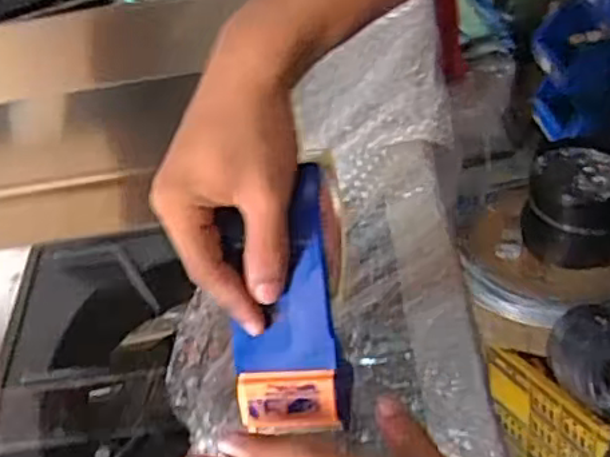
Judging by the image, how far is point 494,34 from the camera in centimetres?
202.1

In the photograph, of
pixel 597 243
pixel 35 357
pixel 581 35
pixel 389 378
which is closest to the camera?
pixel 389 378

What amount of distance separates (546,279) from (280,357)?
106.7 cm

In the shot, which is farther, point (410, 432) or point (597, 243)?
point (597, 243)

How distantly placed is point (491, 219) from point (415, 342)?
1.03 metres

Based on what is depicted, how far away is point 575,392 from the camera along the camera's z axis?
1263mm

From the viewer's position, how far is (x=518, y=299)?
138.3 centimetres

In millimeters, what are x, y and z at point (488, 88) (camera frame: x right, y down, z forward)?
(494, -375, 2057)

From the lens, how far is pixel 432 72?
2.052 ft

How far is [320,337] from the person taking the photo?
1.427 feet

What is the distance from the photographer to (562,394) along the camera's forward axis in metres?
1.29

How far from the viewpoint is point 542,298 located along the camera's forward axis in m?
1.37

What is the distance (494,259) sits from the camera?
1448 mm

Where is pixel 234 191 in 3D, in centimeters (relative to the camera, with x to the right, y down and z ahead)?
(-3.8, -2.0, 41.6)

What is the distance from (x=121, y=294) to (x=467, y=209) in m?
1.04

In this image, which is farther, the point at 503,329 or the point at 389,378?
the point at 503,329

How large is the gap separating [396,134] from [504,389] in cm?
95.5

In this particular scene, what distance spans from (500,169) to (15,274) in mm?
1739

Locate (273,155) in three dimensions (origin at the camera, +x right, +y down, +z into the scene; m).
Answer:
(-0.017, -0.040, 0.419)

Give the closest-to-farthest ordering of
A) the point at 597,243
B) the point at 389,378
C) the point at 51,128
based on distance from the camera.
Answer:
the point at 389,378 → the point at 51,128 → the point at 597,243

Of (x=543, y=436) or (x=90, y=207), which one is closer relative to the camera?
(x=90, y=207)

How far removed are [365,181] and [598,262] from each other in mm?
907

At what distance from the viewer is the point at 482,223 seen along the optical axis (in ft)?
4.92
